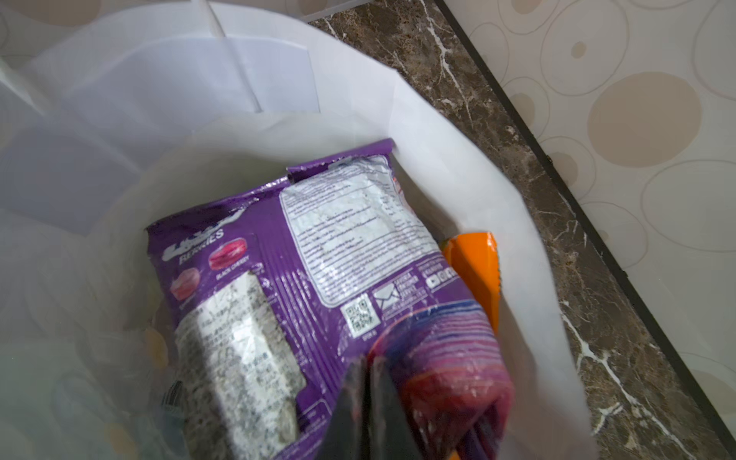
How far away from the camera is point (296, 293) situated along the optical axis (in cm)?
10.2

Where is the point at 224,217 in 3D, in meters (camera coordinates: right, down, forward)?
(-0.069, -0.005, 0.124)

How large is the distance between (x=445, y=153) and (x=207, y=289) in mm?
112

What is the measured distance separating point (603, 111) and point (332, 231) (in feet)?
1.368

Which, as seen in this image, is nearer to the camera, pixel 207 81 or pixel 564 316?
pixel 207 81

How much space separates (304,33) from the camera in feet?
0.322

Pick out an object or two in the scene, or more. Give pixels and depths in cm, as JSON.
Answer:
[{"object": "purple packet", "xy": [303, 278], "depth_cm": 10.4}, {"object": "orange packet", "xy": [473, 271], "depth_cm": 11.5}]

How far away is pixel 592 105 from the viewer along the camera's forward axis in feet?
1.121

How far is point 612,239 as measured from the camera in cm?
38.4

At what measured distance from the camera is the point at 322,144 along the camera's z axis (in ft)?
0.470

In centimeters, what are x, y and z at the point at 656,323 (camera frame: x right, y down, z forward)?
(41.3, 12.8, 36.7)

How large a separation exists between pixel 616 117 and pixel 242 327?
457mm

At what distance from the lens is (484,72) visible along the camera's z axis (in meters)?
0.449

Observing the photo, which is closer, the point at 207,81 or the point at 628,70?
the point at 207,81

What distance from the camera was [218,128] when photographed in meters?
0.128

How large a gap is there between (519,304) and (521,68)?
1.475ft

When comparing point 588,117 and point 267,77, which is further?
point 588,117

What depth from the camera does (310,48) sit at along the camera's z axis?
102 millimetres
